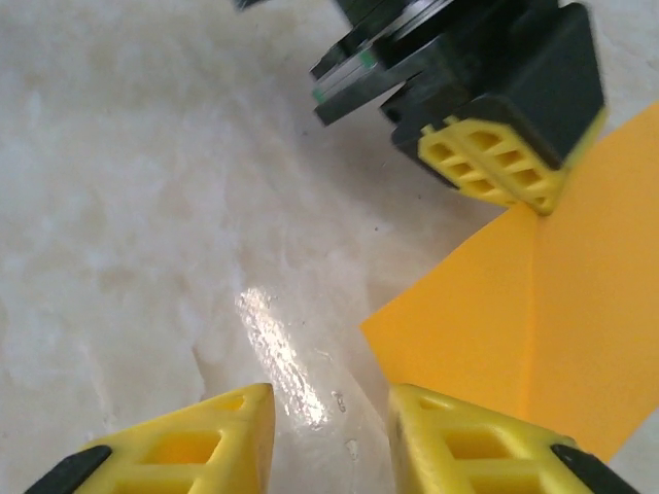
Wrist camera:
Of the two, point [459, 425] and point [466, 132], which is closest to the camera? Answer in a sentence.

That would be point [459, 425].

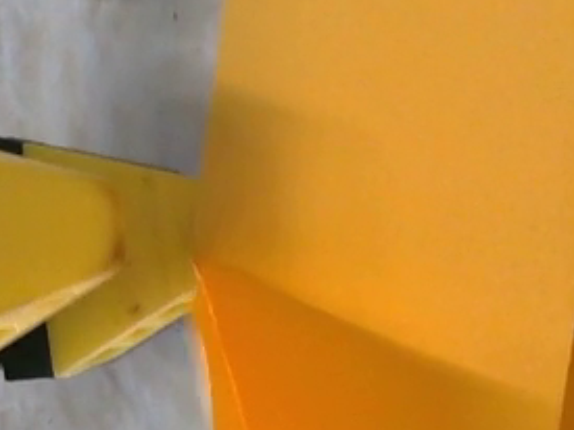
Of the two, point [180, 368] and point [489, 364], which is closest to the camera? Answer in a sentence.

That would be point [489, 364].

